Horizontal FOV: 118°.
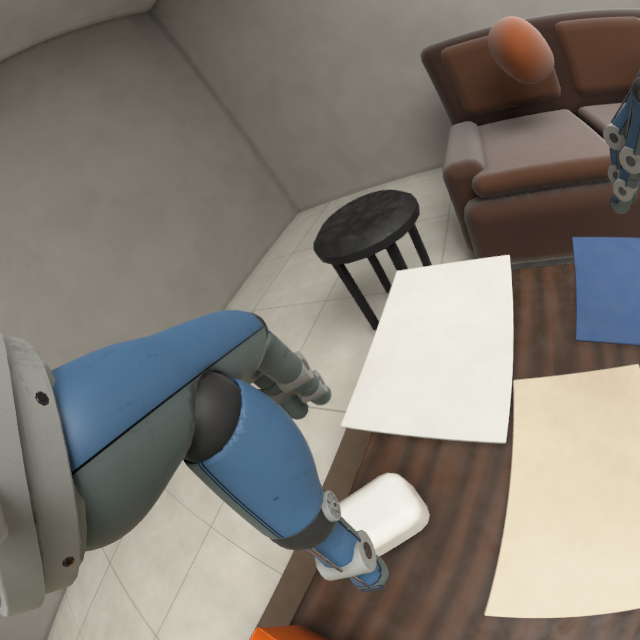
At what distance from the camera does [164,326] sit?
6.184 ft

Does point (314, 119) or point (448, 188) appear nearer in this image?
point (448, 188)

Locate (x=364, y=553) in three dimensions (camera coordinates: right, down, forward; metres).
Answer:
(0.026, 0.137, 0.145)

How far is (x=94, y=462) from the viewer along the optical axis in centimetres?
5.7

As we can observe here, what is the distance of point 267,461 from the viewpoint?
4.31 inches

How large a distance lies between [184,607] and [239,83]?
3.363 metres

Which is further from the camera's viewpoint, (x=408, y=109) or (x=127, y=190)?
(x=408, y=109)

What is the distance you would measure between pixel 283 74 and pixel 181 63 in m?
1.003

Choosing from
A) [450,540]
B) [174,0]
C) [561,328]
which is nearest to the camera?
[450,540]

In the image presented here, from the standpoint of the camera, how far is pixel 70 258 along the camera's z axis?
4.559ft

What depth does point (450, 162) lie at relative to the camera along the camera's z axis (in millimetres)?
996

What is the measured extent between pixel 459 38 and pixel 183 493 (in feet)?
8.421

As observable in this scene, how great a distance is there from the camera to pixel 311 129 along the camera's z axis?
2233 mm

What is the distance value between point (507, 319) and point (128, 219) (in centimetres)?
209.5

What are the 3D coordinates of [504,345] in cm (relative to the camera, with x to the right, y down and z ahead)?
(32.4, 4.5, 47.9)

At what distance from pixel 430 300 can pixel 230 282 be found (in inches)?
76.40

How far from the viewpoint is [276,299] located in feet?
6.332

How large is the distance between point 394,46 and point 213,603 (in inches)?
119.76

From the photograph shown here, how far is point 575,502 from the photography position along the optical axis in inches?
9.96

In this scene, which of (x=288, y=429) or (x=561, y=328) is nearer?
(x=288, y=429)

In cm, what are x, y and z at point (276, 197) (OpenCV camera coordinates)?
(-41.4, -116.5, 278.0)

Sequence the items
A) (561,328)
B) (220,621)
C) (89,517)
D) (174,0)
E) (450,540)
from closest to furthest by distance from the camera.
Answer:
(89,517), (450,540), (561,328), (220,621), (174,0)

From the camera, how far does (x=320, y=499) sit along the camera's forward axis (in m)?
0.129
